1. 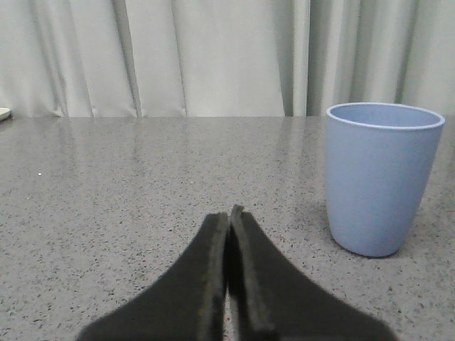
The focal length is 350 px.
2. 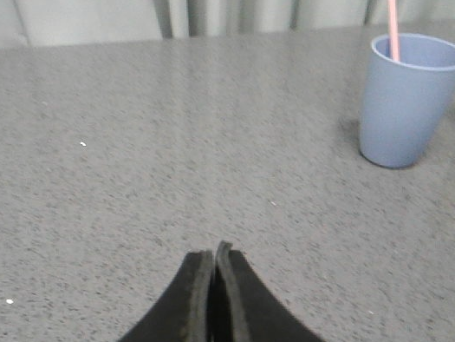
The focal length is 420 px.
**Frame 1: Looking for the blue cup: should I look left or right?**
Right.

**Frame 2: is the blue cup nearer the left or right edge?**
Right.

